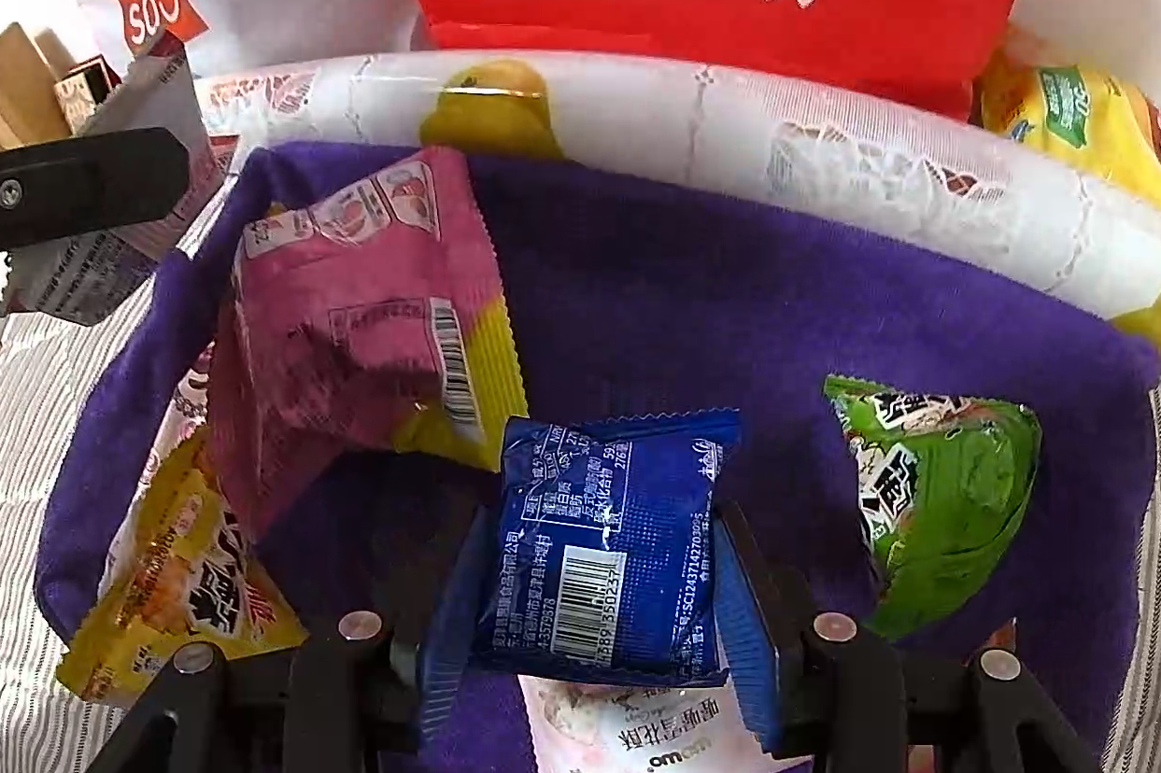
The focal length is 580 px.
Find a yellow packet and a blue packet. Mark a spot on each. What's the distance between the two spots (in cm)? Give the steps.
Yellow packet: pixel (194, 580), depth ≈ 9.9 cm
Blue packet: pixel (599, 592), depth ≈ 10.3 cm
Gap across the image ≈ 9.0 cm
Depth gap = 10.3 − 9.9 = 0.4 cm
Straight-line distance = √(gap across the image² + depth gap²) = √(9.0² + 0.4²) = 9.0 cm
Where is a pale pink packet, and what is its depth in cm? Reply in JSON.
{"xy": [615, 752], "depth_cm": 11.3}
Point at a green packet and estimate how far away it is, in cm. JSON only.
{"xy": [947, 470], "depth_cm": 9.9}
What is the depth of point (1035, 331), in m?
0.140
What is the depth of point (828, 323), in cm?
16.7
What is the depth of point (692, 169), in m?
0.160
